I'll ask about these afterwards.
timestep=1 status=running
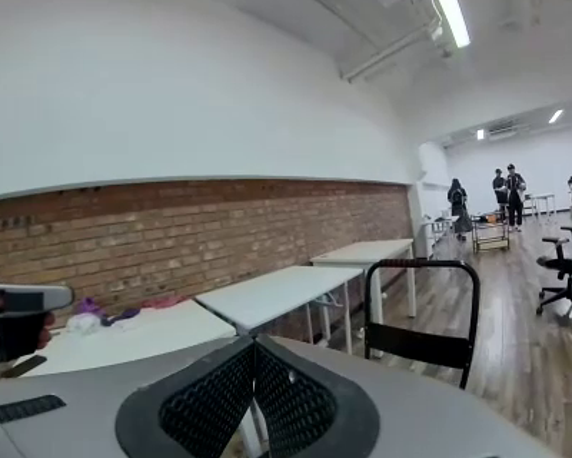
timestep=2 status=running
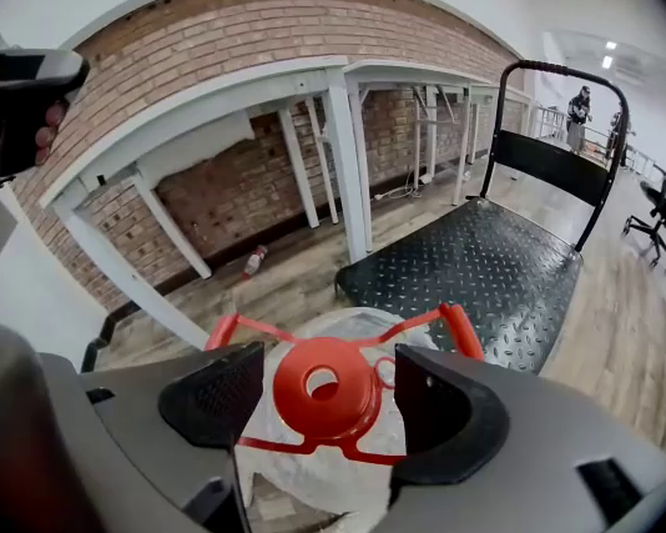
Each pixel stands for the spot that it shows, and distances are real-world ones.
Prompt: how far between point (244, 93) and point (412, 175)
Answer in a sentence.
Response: The distance separating point (244, 93) and point (412, 175) is roughly 1419 mm.

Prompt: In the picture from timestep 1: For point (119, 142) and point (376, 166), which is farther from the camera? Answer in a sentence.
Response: From the camera's viewpoint, the farther of point (119, 142) and point (376, 166) is point (376, 166).

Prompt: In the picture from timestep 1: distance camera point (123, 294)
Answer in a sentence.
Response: Point (123, 294) lies at roughly 891 mm from the camera.

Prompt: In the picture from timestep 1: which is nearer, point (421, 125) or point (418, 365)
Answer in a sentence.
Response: Of point (418, 365) and point (421, 125), the one nearer the lens is point (418, 365).

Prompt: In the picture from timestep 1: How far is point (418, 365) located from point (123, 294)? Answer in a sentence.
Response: Measured point to point, point (418, 365) and point (123, 294) are 1883 mm apart.

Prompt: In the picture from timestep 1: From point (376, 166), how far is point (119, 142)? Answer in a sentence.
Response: The direct distance between point (376, 166) and point (119, 142) works out to 2588 mm.

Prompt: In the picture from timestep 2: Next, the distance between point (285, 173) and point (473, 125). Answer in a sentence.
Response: The straight-line distance between point (285, 173) and point (473, 125) is 1851 mm.

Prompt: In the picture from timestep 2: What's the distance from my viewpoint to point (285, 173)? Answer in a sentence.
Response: The depth of point (285, 173) is 942 mm.

